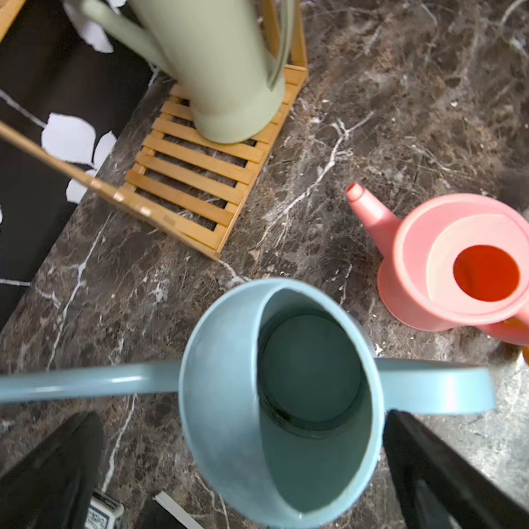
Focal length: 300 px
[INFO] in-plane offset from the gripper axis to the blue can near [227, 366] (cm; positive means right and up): (-0.7, -3.1)
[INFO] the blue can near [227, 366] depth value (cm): 15.7
